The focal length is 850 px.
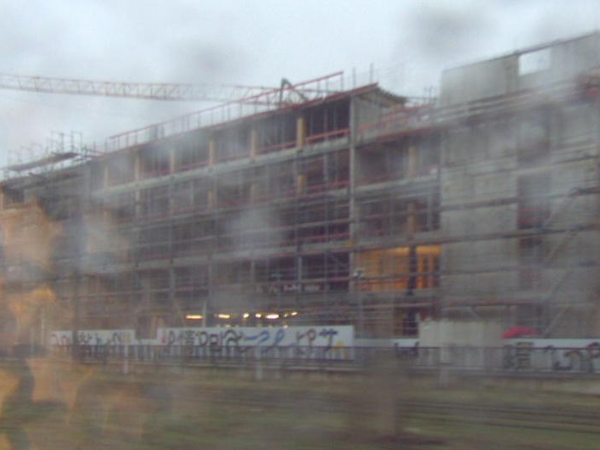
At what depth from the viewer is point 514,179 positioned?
52.2 metres

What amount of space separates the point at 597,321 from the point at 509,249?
728cm

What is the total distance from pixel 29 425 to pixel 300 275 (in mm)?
50847

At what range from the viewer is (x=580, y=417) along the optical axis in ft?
57.8

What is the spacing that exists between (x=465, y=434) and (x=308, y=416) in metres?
4.79

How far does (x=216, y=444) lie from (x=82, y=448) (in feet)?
5.54

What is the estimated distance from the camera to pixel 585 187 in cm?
4887

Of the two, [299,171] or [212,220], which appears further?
[212,220]

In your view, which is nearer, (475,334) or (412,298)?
(475,334)

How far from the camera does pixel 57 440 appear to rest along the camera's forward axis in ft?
37.7

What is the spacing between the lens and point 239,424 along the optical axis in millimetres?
15373

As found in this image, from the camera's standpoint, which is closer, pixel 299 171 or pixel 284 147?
pixel 299 171

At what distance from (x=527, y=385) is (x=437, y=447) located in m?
19.5

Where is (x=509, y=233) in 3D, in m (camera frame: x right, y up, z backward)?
(12.55, -0.46, -49.99)

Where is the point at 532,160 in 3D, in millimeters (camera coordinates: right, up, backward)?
(15585, 4130, -56154)

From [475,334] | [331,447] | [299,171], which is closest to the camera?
[331,447]

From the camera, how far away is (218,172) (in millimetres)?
72767

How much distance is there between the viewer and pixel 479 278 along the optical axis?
5314cm

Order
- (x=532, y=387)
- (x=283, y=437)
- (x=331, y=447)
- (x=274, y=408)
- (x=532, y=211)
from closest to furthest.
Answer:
(x=331, y=447)
(x=283, y=437)
(x=274, y=408)
(x=532, y=387)
(x=532, y=211)

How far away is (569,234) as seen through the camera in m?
49.0

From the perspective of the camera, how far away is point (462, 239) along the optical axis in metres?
52.5

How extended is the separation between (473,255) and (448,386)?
24.4 m

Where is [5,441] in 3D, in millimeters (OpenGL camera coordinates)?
(-3982, -2866, -11587)
